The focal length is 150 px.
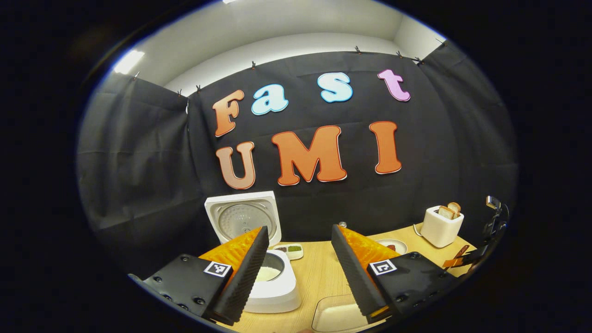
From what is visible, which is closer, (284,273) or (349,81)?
(284,273)

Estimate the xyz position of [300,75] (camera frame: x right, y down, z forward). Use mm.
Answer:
(29, -642, 735)

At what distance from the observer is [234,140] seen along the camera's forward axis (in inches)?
35.02

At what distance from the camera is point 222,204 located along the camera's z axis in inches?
16.62

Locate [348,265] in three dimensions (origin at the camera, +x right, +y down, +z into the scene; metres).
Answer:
(0.040, 0.084, 0.085)

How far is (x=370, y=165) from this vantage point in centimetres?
66.1

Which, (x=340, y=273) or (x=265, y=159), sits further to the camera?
(x=265, y=159)

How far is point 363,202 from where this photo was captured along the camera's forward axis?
2.248ft

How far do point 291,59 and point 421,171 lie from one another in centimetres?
111.4

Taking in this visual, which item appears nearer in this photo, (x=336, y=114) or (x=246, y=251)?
(x=246, y=251)

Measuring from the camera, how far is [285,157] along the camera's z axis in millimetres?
786

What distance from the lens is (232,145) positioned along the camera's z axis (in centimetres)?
89.8

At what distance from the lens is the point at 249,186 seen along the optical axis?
89.5 cm

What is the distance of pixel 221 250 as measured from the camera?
9.0 centimetres

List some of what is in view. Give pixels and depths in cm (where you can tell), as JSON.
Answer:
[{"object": "clear container", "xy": [335, 317]}, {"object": "wooden table", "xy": [319, 273], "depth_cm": 44.6}, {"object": "rice cooker", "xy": [273, 287]}, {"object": "plate", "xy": [402, 248], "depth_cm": 42.7}]

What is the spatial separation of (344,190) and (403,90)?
0.719m

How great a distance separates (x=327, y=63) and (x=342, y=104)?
37.0 cm

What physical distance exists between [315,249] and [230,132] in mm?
965
